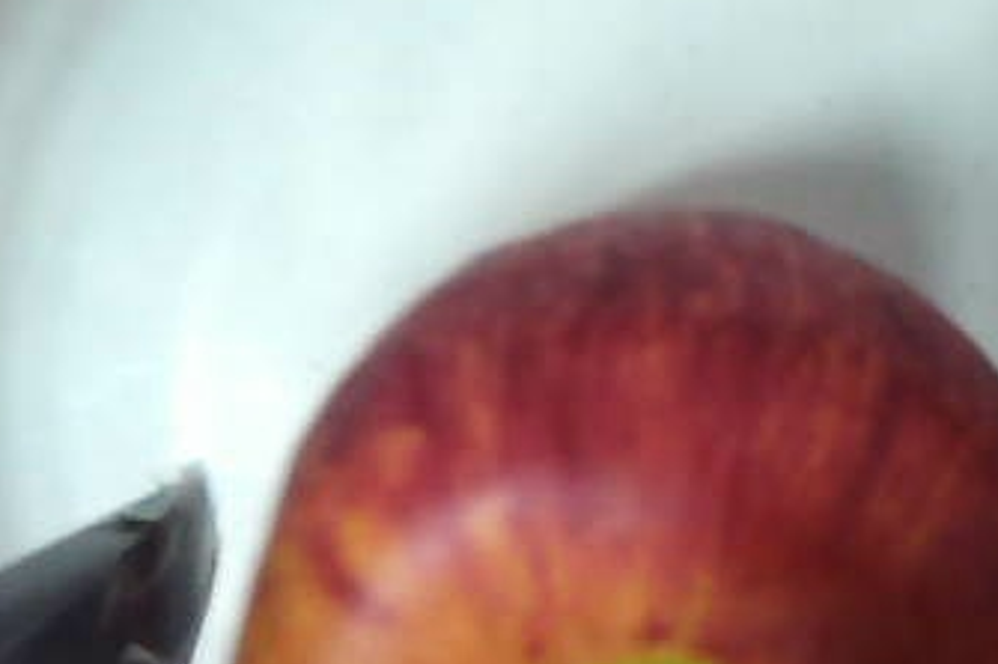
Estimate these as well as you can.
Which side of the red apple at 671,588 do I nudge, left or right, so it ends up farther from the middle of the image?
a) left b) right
a
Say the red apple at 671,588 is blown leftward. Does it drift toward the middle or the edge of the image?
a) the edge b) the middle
b
